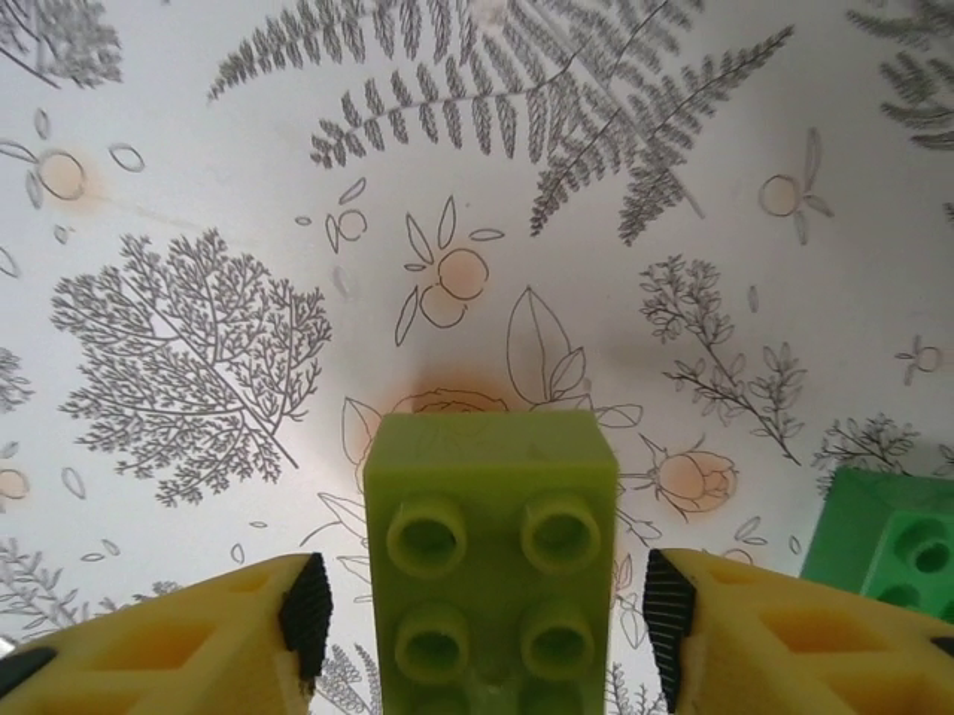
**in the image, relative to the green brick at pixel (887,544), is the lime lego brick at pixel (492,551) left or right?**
Left.

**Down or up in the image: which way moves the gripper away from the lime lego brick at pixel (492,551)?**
Down.

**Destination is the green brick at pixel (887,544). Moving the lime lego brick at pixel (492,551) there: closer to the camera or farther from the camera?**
Farther.

